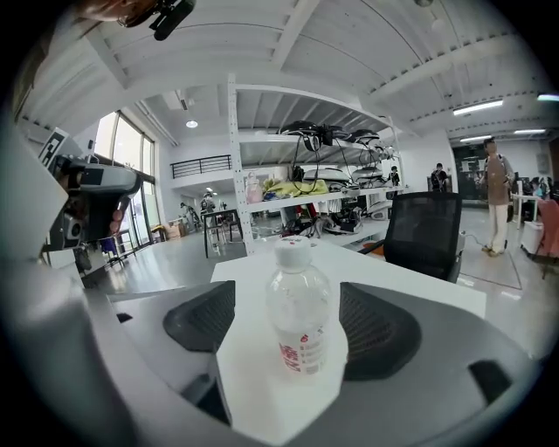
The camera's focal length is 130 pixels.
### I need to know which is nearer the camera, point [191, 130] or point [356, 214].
Point [356, 214].

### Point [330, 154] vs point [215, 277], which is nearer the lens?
Point [215, 277].

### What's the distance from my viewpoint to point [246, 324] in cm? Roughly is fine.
25 cm.

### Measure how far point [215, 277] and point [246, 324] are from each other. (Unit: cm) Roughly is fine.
32 cm.

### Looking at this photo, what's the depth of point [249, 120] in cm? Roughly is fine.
111 cm.

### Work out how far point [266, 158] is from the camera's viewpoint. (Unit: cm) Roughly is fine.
117 cm.

